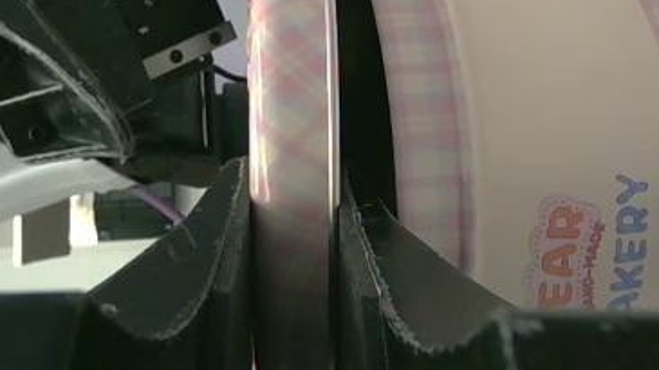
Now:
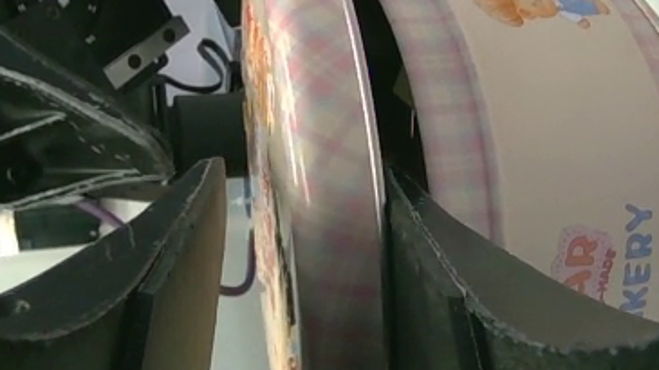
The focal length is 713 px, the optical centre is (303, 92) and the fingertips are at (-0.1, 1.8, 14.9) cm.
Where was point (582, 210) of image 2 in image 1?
[566, 179]
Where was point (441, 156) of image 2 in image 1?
[409, 115]
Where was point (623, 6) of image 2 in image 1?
out of view
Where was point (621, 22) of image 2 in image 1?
out of view
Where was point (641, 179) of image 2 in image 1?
[637, 148]
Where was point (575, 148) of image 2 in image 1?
[560, 113]
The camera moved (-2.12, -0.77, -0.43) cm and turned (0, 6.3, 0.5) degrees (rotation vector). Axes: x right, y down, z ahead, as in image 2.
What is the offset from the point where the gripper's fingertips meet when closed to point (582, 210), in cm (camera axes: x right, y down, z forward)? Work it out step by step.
Same point in image 1: (566, 179)
Lens distortion: small
With the camera's turn undone = (566, 179) rotated by (0, -6.3, -0.5) degrees = (481, 174)
Disparity in x = 481 - 582 = -101 px
Pixels from centre = 481 - 303 = 178 px
Depth = (focal length * move right - pixels from centre * move ahead) / disparity = (713 * (-2.12) - 178 * (-0.43)) / (-101) = (-1511.56 - (-76.54)) / (-101) = -1435.02 / (-101) = 14.2 cm
Right of the camera = (x - centre x) * depth / focal length = (582 - 303) * 14.2 / 713 = 5.6 cm
Down from the camera = (y - centre y) * depth / focal length = (210 - 92) * 14.2 / 713 = 2.4 cm
From the fingertips = (right, down, depth) - fingertips = (5.6, 2.4, 14.2) - (-0.1, 1.8, 14.9) = (5.7, 0.6, -0.7) cm
Between the fingers? no
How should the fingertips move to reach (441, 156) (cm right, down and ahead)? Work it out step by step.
Same point in image 1: (409, 115)
Lens distortion: small
With the camera's turn undone = (409, 115) rotated by (0, -6.3, -0.5) degrees = (330, 114)
Disparity in x = 330 - 441 = -111 px
Pixels from centre = 330 - 303 = 27 px
Depth = (focal length * move right - pixels from centre * move ahead) / disparity = (713 * (-2.12) - 27 * (-0.43)) / (-111) = (-1511.56 - (-11.61)) / (-111) = -1499.95 / (-111) = 13.5 cm
Right of the camera = (x - centre x) * depth / focal length = (441 - 303) * 13.5 / 713 = 2.6 cm
Down from the camera = (y - centre y) * depth / focal length = (156 - 92) * 13.5 / 713 = 1.2 cm
From the fingertips = (right, down, depth) - fingertips = (2.6, 1.2, 13.5) - (-0.1, 1.8, 14.9) = (2.7, -0.6, -1.4) cm
Between the fingers? maybe
